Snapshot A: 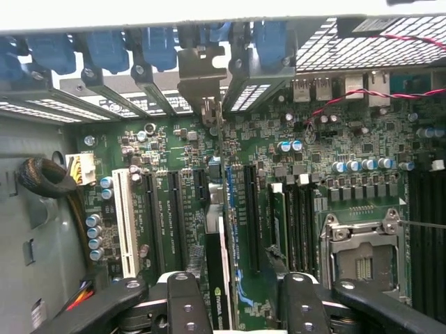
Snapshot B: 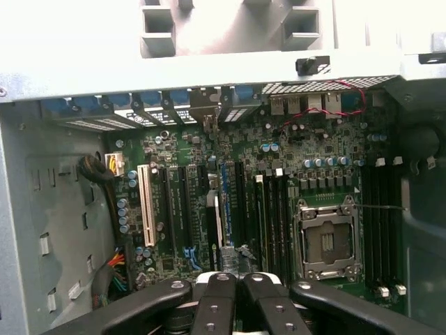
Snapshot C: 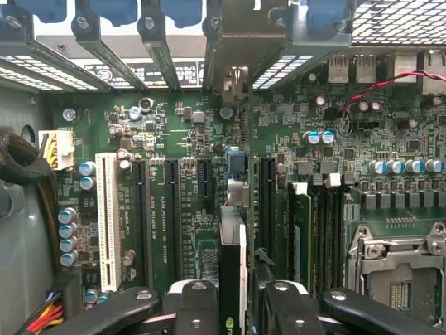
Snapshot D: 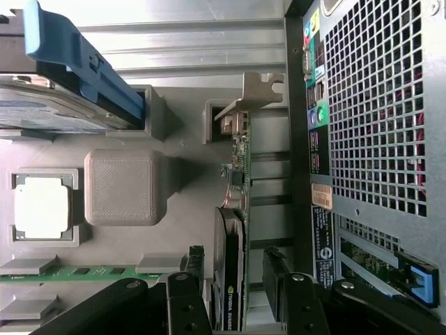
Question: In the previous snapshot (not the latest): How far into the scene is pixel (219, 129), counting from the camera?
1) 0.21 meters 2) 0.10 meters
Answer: 1) 0.21 meters

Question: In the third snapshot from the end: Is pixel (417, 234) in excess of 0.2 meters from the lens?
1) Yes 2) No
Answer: 1) Yes

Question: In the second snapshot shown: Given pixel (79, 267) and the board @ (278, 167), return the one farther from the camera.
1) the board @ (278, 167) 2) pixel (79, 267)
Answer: 1) the board @ (278, 167)

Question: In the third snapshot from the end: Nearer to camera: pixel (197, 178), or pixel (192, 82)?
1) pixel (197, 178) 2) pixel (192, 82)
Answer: 2) pixel (192, 82)

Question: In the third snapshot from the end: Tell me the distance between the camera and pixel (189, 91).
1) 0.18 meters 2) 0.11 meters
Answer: 1) 0.18 meters

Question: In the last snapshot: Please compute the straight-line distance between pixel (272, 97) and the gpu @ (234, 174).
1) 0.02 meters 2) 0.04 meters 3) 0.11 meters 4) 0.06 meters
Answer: 4) 0.06 meters

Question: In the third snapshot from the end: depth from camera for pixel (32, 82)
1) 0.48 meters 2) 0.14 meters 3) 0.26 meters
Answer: 2) 0.14 meters

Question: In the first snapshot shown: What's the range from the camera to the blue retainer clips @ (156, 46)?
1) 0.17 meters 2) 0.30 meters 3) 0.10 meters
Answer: 3) 0.10 meters

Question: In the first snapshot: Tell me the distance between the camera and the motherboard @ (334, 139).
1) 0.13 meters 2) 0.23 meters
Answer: 2) 0.23 meters

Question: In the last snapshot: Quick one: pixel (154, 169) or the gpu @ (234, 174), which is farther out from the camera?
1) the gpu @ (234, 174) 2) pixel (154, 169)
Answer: 1) the gpu @ (234, 174)

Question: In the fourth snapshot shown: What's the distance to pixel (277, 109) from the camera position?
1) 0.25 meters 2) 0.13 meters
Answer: 1) 0.25 meters

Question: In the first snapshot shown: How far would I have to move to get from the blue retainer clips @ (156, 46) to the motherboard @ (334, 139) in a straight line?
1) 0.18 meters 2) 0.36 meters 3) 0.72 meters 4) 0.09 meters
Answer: 1) 0.18 meters

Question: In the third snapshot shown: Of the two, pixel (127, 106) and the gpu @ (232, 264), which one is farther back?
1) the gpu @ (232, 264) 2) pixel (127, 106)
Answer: 2) pixel (127, 106)

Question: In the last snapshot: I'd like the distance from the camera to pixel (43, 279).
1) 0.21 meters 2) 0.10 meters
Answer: 1) 0.21 meters

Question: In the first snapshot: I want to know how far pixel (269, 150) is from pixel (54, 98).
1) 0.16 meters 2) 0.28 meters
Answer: 1) 0.16 meters

